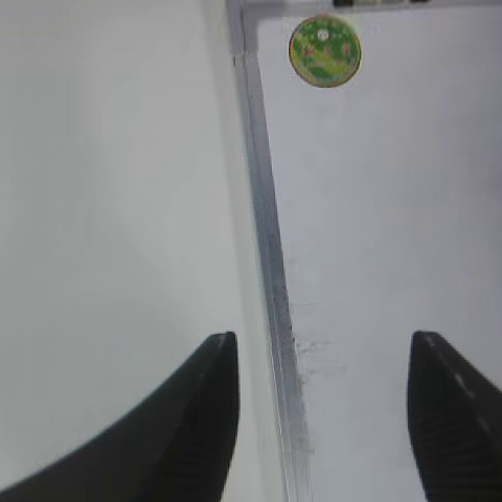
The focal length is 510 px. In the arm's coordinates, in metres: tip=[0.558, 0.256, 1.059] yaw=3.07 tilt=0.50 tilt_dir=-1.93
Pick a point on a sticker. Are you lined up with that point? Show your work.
Sticker: pixel (325, 48)
Spot straight below the gripper: (266, 320)
Offset right in the image ≈ 0.039 m
Offset up in the image ≈ 0.200 m
Image right, in the arm's axes = (cos(yaw), sin(yaw)) = (cos(3.07), sin(3.07)) = (-0.997, 0.072)
Image up, in the arm's axes = (-sin(yaw), cos(yaw)) = (-0.072, -0.997)
Move = offset right × image right + offset up × image up = 0.039 × (-0.997, 0.072) + 0.200 × (-0.072, -0.997) = (-0.053, -0.197) m
New position = tip + move = (0.558, 0.256) + (-0.053, -0.197) = (0.505, 0.059) m
Distance to move = √((-0.053)² + (-0.197)²) = 0.204 m
Lined up (within 0.02 m)? 0.204 ≥ 0.02, so no
